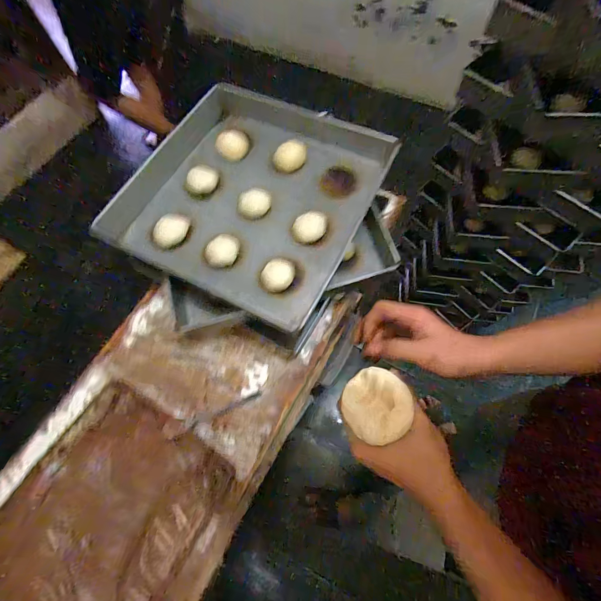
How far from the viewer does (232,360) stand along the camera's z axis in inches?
25.89

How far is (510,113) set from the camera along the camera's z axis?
547 millimetres

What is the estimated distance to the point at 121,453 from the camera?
563 millimetres

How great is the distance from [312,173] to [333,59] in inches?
7.61

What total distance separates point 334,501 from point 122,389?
419 millimetres

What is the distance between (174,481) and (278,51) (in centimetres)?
76.5

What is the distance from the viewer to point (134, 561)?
0.513 metres

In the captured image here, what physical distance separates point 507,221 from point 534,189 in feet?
0.350

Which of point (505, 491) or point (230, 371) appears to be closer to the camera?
point (505, 491)

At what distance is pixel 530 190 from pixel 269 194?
1.753 feet

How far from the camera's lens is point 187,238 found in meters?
0.611

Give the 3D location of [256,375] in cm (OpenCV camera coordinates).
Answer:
(-8.6, 14.7, 64.3)

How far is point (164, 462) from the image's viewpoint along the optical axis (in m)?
0.571

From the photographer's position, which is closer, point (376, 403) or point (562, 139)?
point (376, 403)

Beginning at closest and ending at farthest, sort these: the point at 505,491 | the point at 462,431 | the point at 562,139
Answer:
the point at 505,491 → the point at 462,431 → the point at 562,139

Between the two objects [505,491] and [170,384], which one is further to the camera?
[170,384]

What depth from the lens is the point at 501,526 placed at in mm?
303

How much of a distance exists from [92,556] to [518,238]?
1.046 m

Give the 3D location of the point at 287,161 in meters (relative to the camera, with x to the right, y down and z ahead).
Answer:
(-0.027, -0.284, 0.668)

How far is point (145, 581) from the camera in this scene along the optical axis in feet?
1.631

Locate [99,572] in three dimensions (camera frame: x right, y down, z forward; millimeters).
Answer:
(-309, 417, 502)

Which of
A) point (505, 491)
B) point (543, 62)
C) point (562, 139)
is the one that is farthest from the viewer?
point (562, 139)

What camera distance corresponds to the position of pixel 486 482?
0.327 m
